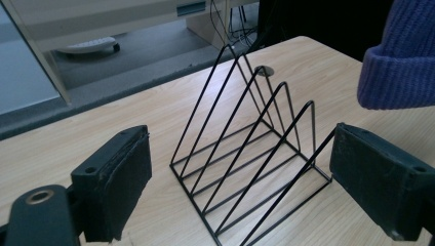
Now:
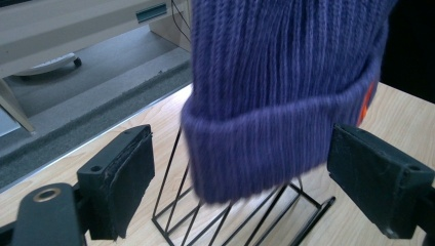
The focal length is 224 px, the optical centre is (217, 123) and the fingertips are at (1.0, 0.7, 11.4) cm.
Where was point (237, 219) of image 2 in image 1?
[246, 178]
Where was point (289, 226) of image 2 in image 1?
[296, 191]
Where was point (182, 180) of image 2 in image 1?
[195, 142]
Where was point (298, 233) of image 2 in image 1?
[304, 198]
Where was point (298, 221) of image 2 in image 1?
[304, 189]
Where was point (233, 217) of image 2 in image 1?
[242, 176]
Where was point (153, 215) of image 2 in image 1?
[171, 162]
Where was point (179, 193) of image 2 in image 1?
[192, 150]
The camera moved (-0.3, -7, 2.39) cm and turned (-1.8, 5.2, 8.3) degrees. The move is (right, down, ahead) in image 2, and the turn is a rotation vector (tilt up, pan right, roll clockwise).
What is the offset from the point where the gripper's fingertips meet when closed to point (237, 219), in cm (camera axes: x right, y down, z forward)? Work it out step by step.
In image 1: (246, 178)
Lens distortion: small
Without the rotation = (246, 178) rotated by (1.8, -5.2, -8.3) degrees = (232, 167)
Disparity in y = 167 − 219 = -52 px
Pixels from centre = 167 − 123 = 44 px
Depth = (focal length × move down − pixels from centre × move ahead) / disparity = (224 × (-7) − 44 × 2.39) / (-52) = (-1568 − 105.16) / (-52) = -1673.16 / (-52) = 32.2 cm
Right of the camera ≈ 2.9 cm
Down from the camera ≈ 14.1 cm
Offset = (right, down, depth) − fingertips = (2.9, 14.1, 32.2) − (1.0, 0.7, 11.4) = (1.9, 13.4, 20.8) cm
Between the fingers? no
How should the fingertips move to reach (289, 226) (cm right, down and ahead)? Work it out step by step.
In image 1: (296, 191)
Lens distortion: small
Without the rotation = (296, 191) rotated by (1.8, -5.2, -8.3) degrees = (281, 171)
Disparity in y = 171 − 226 = -55 px
Pixels from centre = 171 − 123 = 48 px
Depth = (focal length × move down − pixels from centre × move ahead) / disparity = (224 × (-7) − 48 × 2.39) / (-55) = (-1568 − 114.72) / (-55) = -1682.72 / (-55) = 30.6 cm
Right of the camera ≈ 9.9 cm
Down from the camera ≈ 14.2 cm
Offset = (right, down, depth) − fingertips = (9.9, 14.2, 30.6) − (1.0, 0.7, 11.4) = (8.9, 13.5, 19.2) cm
Between the fingers? no
